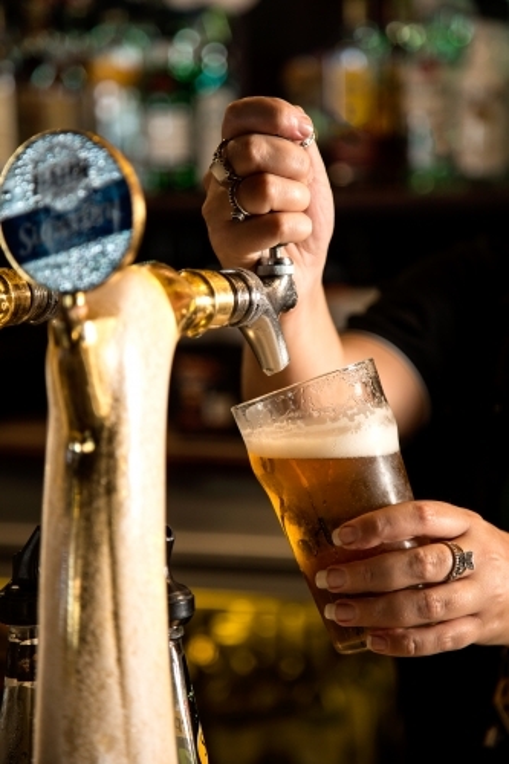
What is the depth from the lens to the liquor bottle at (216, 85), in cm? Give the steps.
Edge pixels: (208, 9), (202, 179)
Real size parallel to the image plane ≈ 37.3 cm
Size in the image = sqrt((208 - 202)^2 + (179 - 9)^2) = 170 px
Focal length ≈ 1140 px
Distance from the camera = focal length * real size / size in the image = 1140 * 37.3 / 170 = 250.1 cm
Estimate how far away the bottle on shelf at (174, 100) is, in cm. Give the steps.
Edge pixels: (175, 33), (171, 192)
Real size parallel to the image plane ≈ 34.5 cm
Size in the image = sqrt((175 - 171)^2 + (192 - 33)^2) = 159 px
Distance from the camera = focal length * real size / size in the image = 1140 * 34.5 / 159 = 247.4 cm
